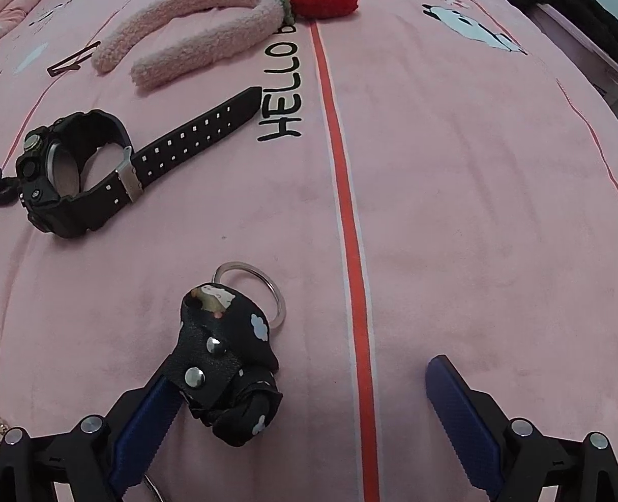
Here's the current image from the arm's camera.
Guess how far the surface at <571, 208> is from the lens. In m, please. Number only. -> 0.142
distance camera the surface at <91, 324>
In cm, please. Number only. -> 10.8
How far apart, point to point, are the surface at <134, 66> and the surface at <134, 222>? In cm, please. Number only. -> 11.5
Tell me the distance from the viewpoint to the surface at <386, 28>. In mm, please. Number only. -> 213
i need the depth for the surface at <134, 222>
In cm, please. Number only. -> 12.9
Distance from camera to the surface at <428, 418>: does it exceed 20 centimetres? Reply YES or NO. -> NO
